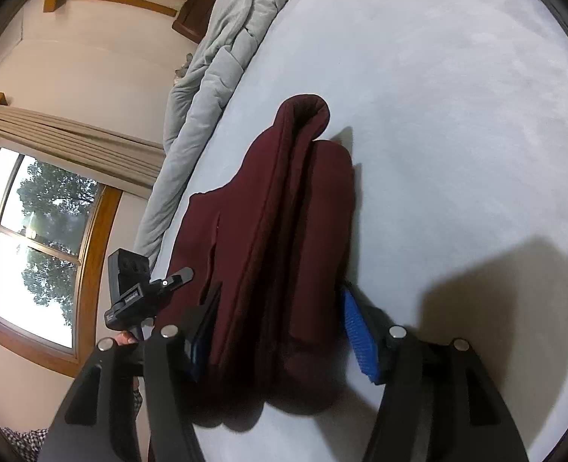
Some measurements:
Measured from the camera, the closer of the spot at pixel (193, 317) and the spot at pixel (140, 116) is the spot at pixel (193, 317).
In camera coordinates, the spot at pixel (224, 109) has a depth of 0.73 m.
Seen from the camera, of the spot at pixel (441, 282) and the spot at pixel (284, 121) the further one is the spot at pixel (284, 121).
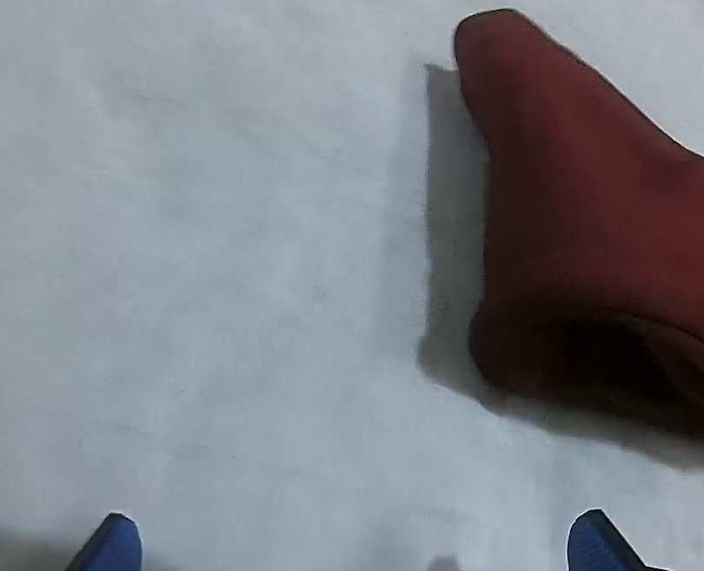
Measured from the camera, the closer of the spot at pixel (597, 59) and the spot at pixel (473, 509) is the spot at pixel (473, 509).
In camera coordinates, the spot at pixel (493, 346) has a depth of 0.17 m.
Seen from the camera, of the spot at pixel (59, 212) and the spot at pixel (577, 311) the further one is the spot at pixel (59, 212).
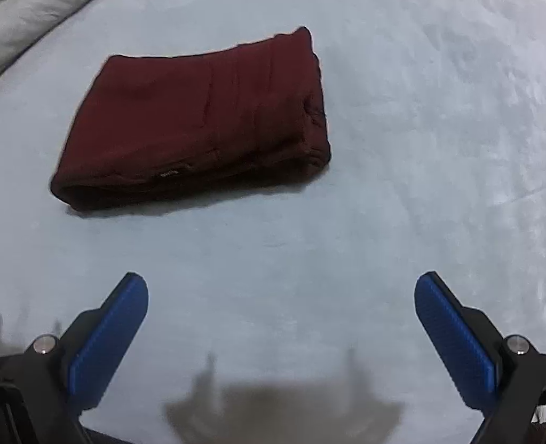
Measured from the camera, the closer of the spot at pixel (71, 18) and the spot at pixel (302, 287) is the spot at pixel (302, 287).
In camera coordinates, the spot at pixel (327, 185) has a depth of 0.30 m.
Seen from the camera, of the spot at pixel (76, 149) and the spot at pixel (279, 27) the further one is the spot at pixel (279, 27).
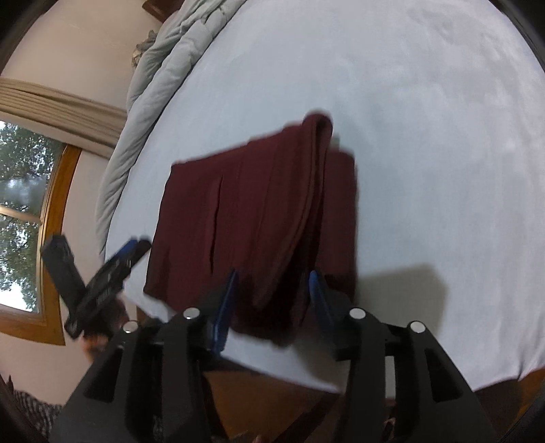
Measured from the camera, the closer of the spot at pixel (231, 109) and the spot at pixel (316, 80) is the spot at pixel (316, 80).
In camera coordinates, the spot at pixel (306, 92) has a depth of 0.25 m.
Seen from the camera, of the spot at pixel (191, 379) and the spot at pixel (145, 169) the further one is the spot at pixel (145, 169).
